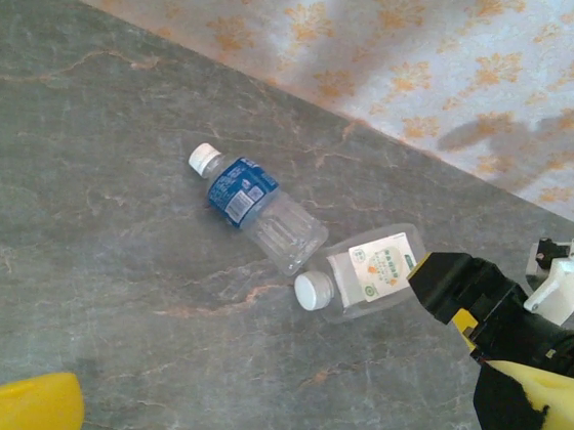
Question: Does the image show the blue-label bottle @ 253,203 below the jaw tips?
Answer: No.

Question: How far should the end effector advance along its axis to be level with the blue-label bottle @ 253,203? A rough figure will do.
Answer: About 12 inches, forward only.

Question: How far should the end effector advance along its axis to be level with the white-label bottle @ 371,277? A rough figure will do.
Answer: About 12 inches, forward only.

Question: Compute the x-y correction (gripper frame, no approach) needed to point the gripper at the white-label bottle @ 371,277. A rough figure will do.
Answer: Move 4 inches right and 6 inches down.

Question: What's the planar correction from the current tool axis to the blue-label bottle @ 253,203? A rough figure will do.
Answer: Move the gripper 1 inch left and 3 inches down.

